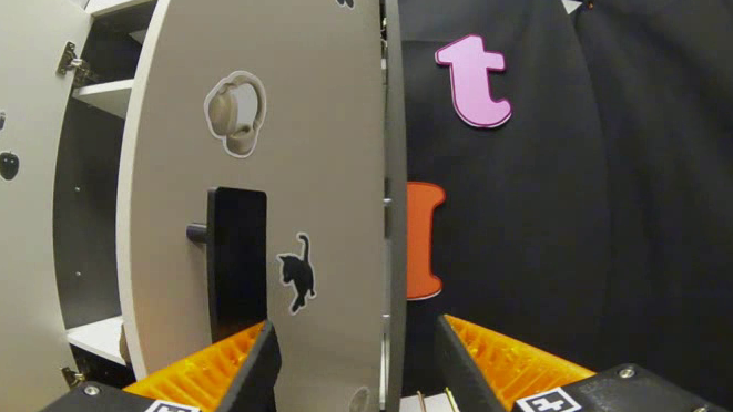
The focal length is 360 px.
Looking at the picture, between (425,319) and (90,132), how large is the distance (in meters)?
0.84

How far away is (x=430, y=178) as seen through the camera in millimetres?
819

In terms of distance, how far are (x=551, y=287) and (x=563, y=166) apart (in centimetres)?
33.4

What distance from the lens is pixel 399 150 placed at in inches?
13.37

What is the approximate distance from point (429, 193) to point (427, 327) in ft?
1.23

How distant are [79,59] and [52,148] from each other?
16.8cm

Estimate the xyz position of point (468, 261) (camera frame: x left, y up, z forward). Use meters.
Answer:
(-0.239, -0.154, 0.801)

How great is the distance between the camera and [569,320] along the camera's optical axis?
2.422ft

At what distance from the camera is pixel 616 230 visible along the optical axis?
0.72 metres

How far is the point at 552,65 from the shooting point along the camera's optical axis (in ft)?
2.55

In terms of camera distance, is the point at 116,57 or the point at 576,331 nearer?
the point at 116,57

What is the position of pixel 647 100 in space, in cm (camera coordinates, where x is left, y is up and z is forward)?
(-68.9, 25.1, 61.6)

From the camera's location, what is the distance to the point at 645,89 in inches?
24.19

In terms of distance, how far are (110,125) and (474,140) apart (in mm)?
792

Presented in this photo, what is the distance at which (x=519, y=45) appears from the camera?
79.5 centimetres

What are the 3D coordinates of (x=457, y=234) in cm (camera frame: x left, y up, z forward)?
(-21.3, -7.9, 80.9)

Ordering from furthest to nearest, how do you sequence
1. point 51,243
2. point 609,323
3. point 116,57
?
point 609,323
point 116,57
point 51,243

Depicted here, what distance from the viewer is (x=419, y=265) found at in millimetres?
822

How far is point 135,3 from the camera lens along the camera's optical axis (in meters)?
0.37

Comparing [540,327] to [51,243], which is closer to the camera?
[51,243]

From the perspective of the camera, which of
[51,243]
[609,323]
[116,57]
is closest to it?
[51,243]

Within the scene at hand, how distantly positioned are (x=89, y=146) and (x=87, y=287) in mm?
283

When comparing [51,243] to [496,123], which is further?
[496,123]
